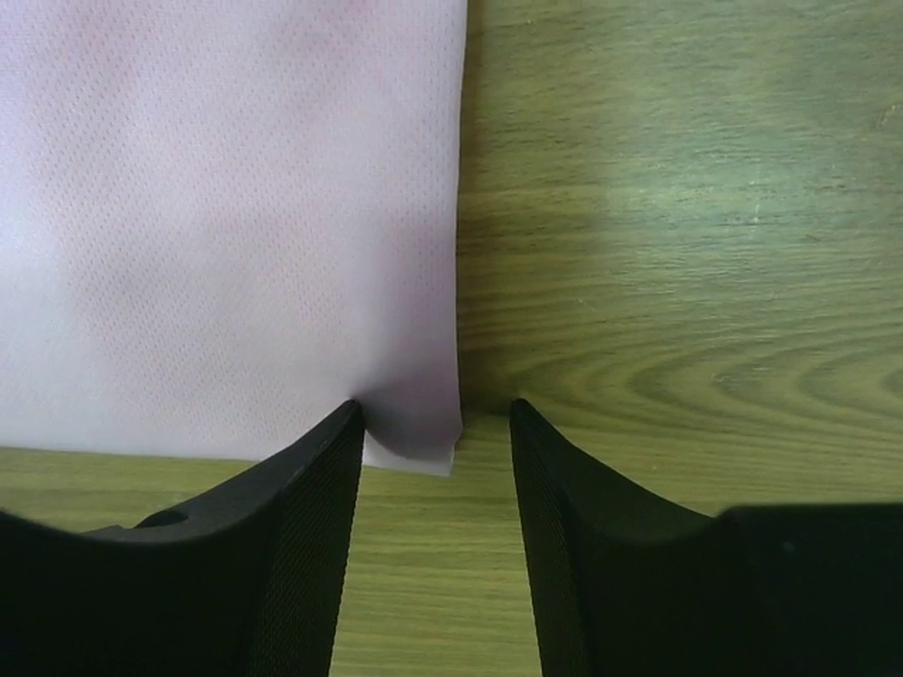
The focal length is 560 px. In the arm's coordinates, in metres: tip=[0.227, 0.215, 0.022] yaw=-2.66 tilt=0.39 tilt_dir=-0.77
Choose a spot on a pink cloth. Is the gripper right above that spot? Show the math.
Pink cloth: pixel (230, 179)
Going straight down, the gripper lands at: (435, 410)
Offset right in the image ≈ -0.043 m
Offset up in the image ≈ 0.062 m
Image right, in the arm's axes = (cos(yaw), sin(yaw)) = (cos(-2.66), sin(-2.66)) = (-0.886, -0.463)
Image up, in the arm's axes = (-sin(yaw), cos(yaw)) = (0.463, -0.886)
Move = offset right × image right + offset up × image up = -0.043 × (-0.886, -0.463) + 0.062 × (0.463, -0.886) = (0.067, -0.035) m
New position = tip + move = (0.227, 0.215) + (0.067, -0.035) = (0.294, 0.180) m
Length of the move = √(0.067² + (-0.035)²) = 0.076 m
Lined up (within 0.02 m)? 0.076 ≥ 0.02, so no
